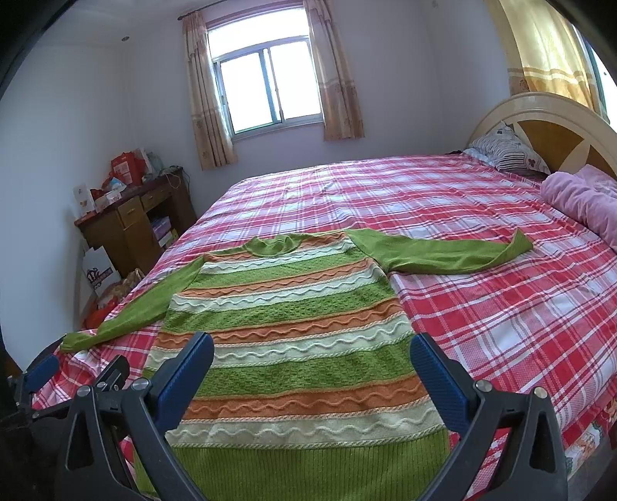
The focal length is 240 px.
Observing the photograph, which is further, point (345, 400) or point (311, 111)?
point (311, 111)

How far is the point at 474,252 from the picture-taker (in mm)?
406

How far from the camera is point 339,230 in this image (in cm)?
57.9

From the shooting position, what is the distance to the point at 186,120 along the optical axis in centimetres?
185.5

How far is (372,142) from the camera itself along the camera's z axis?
2032 mm

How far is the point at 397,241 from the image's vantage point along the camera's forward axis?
0.496 metres

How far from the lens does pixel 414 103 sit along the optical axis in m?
1.782

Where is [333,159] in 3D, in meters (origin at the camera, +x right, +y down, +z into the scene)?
(0.220, -1.032, 2.154)

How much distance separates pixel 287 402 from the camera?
23.6cm

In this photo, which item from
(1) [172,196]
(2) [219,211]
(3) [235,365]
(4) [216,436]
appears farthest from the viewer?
(1) [172,196]

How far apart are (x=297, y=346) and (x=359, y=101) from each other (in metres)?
2.292

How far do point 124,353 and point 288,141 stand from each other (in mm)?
2217

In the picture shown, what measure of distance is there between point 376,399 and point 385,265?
0.255 m

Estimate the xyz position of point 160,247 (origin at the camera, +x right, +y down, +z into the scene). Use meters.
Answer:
(-1.260, -0.151, 1.704)

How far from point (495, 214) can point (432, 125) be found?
1.996 metres

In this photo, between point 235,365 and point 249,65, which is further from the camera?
point 249,65

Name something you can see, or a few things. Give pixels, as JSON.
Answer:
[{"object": "pillow", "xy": [505, 150]}, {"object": "pink blanket", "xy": [582, 200]}, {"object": "headboard", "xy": [559, 120]}]

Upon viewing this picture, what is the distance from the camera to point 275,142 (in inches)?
81.41
